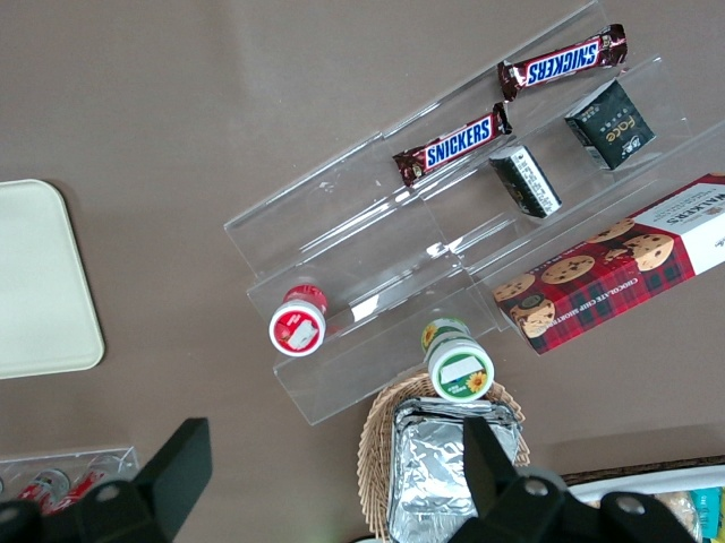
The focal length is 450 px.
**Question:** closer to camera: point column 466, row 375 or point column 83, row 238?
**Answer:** point column 466, row 375

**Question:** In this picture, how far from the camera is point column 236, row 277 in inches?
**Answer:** 23.2

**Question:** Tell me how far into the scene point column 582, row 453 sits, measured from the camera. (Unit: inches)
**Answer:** 26.0

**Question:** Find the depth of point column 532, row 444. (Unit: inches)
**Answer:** 25.8

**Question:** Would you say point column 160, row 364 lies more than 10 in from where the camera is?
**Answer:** Yes

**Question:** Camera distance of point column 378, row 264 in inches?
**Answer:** 23.0

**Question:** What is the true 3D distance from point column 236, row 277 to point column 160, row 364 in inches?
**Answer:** 6.5

